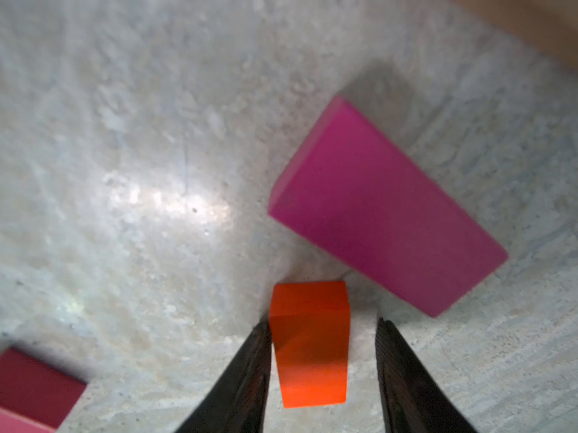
In this image, how far are the gripper's fingertips from the orange block @ (310,348)? [inches]
Answer: 0.6 inches
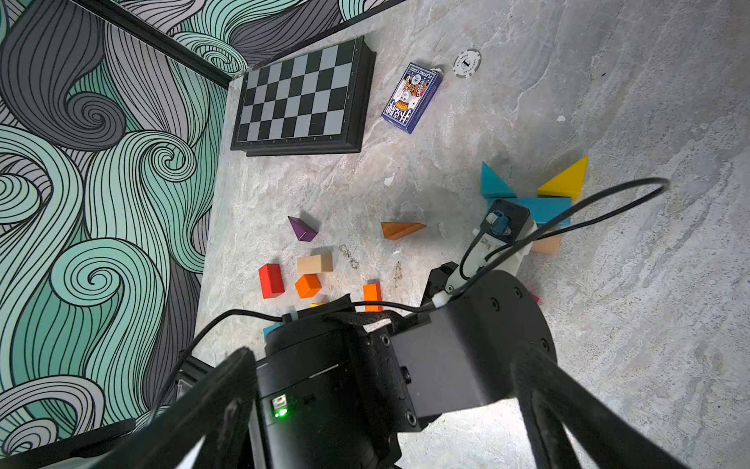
In this image, how far are the gripper's fingertips from the beige cuboid @ (548,245)?
Options: 5.6 inches | 11.6 inches
Answer: 11.6 inches
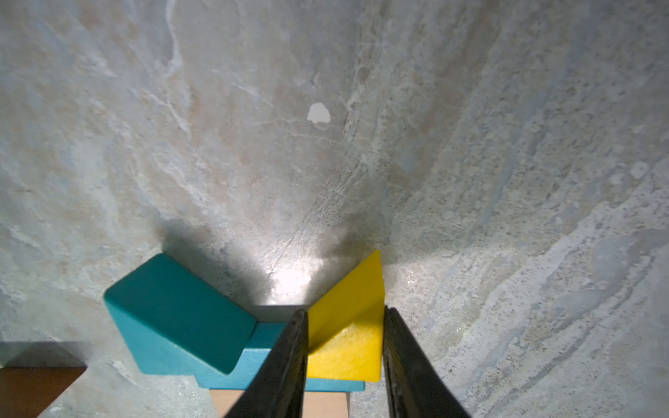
In this image, how far are the gripper's fingertips from the teal wedge @ (173,303)?
Options: 1.4 inches | 0.7 inches | 2.8 inches | 5.5 inches
Answer: 2.8 inches
